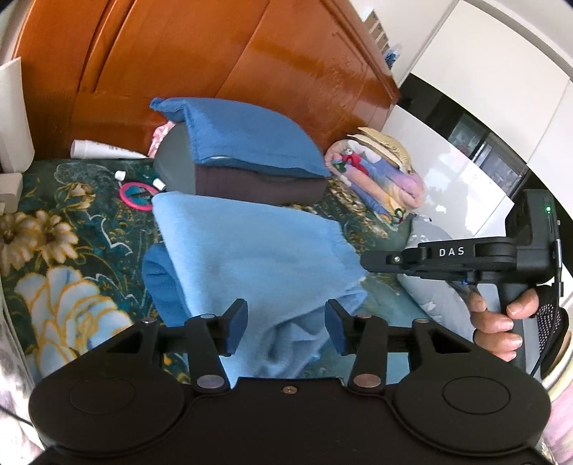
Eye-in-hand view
camera to the spot at x=153, y=247 longer than camera to the spot at x=458, y=130?
Options: No | Yes
No
Determine whether the spot at x=373, y=211 is positioned farther from the camera than the spot at x=194, y=262.
Options: Yes | No
Yes
Give the depth of the spot at x=260, y=213 relative to the camera.
Options: 7.8 centimetres | 14.8 centimetres | 28.2 centimetres
28.2 centimetres
Between the spot at x=139, y=172 and the spot at x=181, y=201, what's closest to the camera?
Options: the spot at x=181, y=201 | the spot at x=139, y=172
the spot at x=181, y=201
Measure the spot at x=153, y=247 to the spot at x=139, y=172, straight line.
Options: 5.0 centimetres | 10.7 centimetres | 22.9 centimetres
22.9 centimetres
